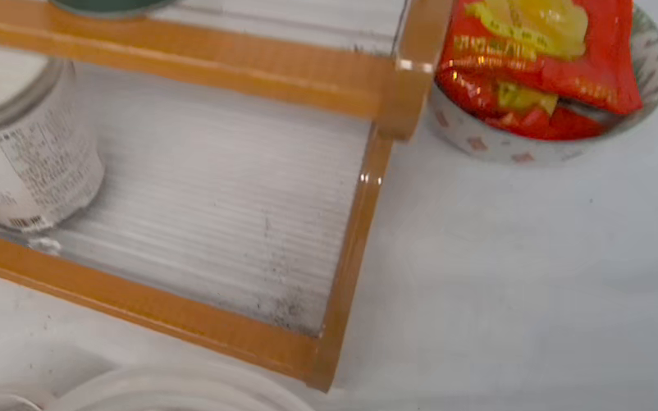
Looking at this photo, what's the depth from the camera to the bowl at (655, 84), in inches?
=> 14.0
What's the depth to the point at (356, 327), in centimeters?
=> 31.7
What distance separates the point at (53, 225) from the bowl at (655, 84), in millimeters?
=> 335
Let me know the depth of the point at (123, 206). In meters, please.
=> 0.338
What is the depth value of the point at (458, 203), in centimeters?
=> 36.8
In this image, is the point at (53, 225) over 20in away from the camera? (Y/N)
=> N
